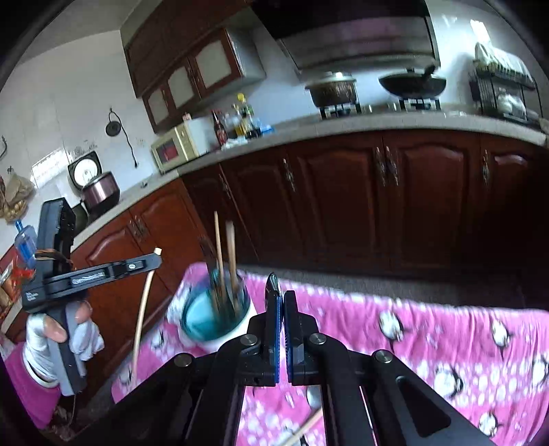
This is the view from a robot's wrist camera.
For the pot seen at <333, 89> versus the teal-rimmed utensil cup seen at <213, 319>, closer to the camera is the teal-rimmed utensil cup.
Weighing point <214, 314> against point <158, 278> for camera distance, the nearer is point <214, 314>.
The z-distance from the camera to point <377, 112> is 66 cm.
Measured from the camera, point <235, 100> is 131 cm away.
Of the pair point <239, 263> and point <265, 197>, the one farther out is point <239, 263>.
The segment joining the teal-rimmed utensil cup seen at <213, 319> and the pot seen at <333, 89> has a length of 95 cm.
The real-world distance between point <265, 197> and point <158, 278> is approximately 82 cm.
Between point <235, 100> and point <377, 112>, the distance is 111 cm.
